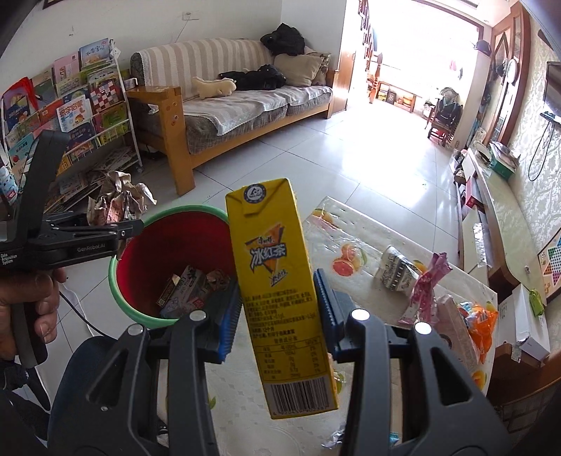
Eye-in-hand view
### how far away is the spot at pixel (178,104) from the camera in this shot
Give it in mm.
809 millimetres

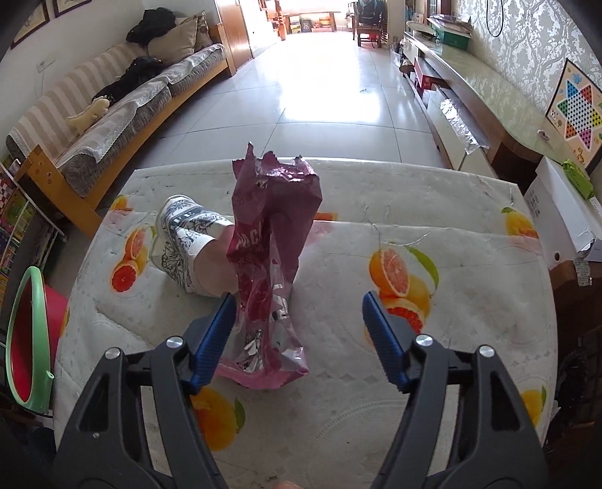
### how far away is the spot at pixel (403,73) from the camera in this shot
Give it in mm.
1221 millimetres

